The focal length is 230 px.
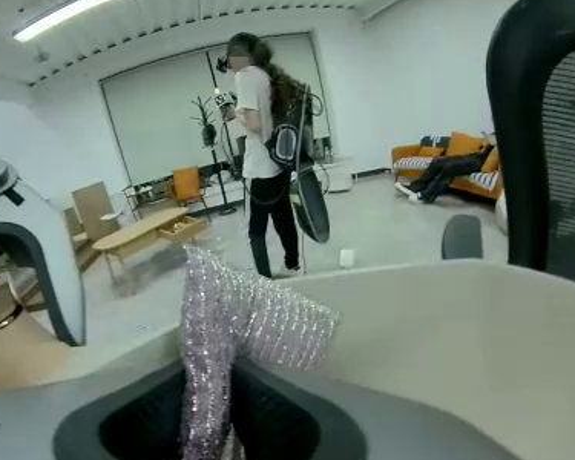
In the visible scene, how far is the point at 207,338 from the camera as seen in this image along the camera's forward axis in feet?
0.286

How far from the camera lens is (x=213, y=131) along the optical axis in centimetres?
299.7

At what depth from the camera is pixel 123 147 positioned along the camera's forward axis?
9.513 ft

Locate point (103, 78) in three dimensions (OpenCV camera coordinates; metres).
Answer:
(-2.594, -2.401, 2.433)

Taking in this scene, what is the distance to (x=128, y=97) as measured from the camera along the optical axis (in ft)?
8.850

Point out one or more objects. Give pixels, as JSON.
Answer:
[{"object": "pan", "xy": [528, 364]}]

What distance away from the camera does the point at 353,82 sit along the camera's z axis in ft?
11.574

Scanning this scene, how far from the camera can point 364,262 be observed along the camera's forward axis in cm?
177.2

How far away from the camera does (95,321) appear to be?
1.337 metres

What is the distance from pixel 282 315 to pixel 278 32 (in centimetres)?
428.8

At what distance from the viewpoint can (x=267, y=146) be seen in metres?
1.289

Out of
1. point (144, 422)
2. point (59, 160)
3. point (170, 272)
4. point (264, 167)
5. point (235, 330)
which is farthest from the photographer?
point (59, 160)

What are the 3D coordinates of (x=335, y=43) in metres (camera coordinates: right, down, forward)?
(0.908, -2.925, 3.259)

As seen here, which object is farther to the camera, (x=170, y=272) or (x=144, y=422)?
(x=170, y=272)

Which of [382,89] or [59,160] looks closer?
[59,160]

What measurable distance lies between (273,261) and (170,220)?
100.6cm

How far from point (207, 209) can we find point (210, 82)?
1.982m

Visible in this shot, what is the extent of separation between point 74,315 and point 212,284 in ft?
0.275
